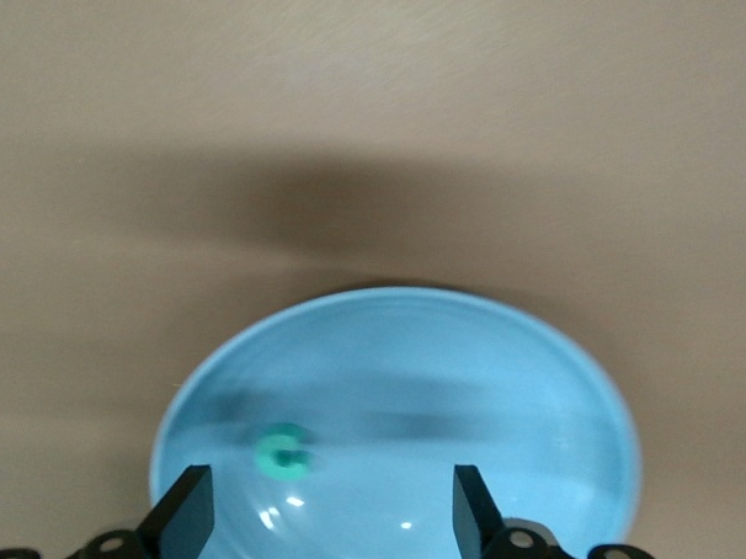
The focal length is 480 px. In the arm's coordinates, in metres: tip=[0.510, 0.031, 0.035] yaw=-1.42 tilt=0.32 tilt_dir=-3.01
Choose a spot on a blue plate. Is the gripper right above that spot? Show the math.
Blue plate: pixel (332, 415)
Going straight down, the gripper lands at: (339, 407)
Offset right in the picture ≈ -0.003 m
Offset up in the picture ≈ -0.005 m
Picture right, in the arm's axes = (cos(yaw), sin(yaw)) = (cos(-1.42), sin(-1.42)) = (0.150, -0.989)
Picture up, in the arm's axes = (-sin(yaw), cos(yaw)) = (0.989, 0.150)
Move = offset right × picture right + offset up × picture up = -0.003 × (0.150, -0.989) + (-0.005) × (0.989, 0.150) = (-0.005, 0.002) m
Goal = tip + move = (0.510, 0.031) + (-0.005, 0.002) = (0.505, 0.033) m
Length of the move = √((-0.005)² + 0.002²) = 0.005 m
Lined up (within 0.02 m)? 0.005 < 0.02, so yes
